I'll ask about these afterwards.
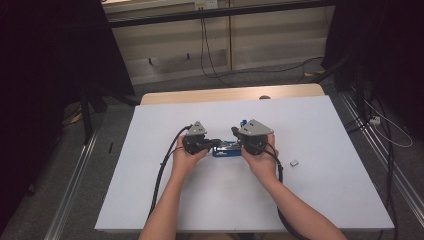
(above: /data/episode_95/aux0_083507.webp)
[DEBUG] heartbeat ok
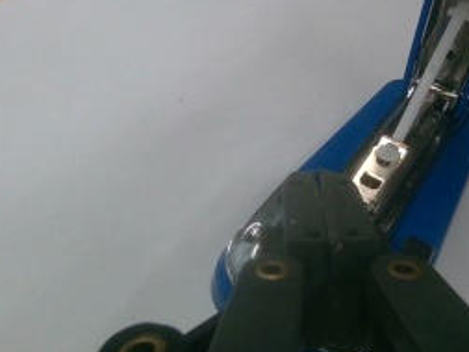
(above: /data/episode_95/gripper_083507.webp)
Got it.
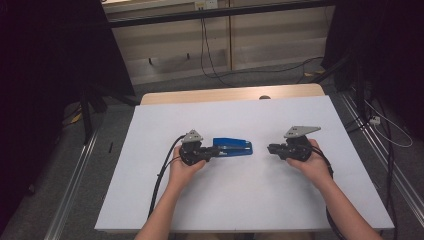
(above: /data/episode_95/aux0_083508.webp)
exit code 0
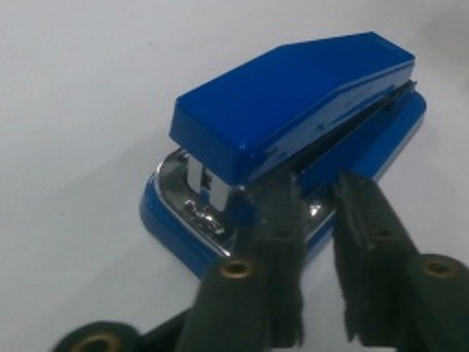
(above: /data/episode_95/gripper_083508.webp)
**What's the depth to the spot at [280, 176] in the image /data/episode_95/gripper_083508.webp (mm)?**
Somewhere near 95 millimeters.

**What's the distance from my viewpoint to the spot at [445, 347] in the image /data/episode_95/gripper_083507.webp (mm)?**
It's roughly 49 millimeters from the lens.

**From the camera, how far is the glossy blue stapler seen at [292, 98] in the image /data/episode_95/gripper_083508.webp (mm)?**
I'd estimate 96 millimeters.

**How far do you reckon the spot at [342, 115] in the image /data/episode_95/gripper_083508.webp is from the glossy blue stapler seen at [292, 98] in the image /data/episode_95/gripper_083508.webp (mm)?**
My estimate is 22 millimeters.

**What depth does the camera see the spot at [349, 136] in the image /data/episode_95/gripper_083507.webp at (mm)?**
Estimated at 152 millimeters.

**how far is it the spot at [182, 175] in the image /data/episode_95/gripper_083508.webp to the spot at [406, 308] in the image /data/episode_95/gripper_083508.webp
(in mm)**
Close to 81 millimeters.

